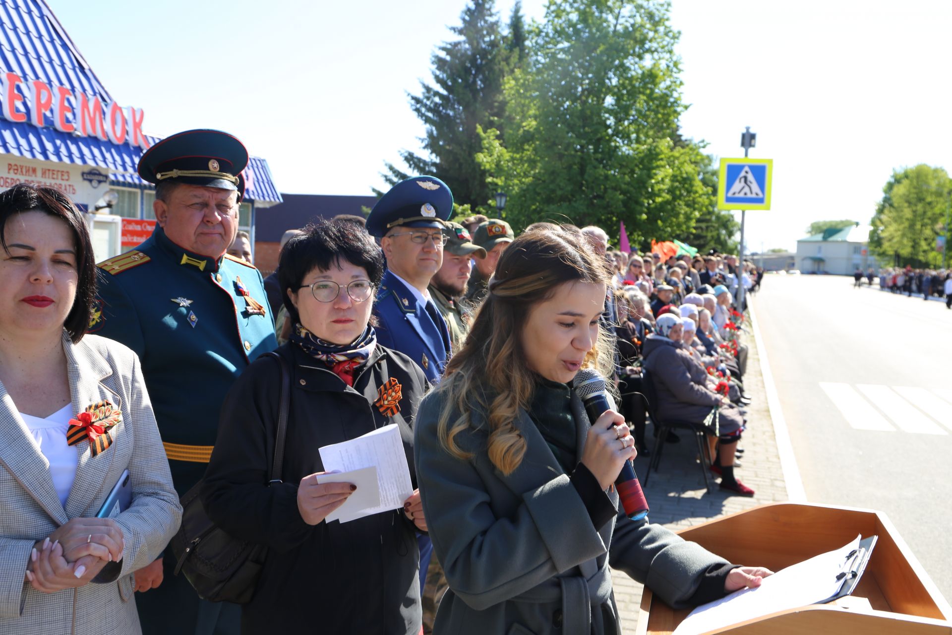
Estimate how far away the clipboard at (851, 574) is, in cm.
170.9
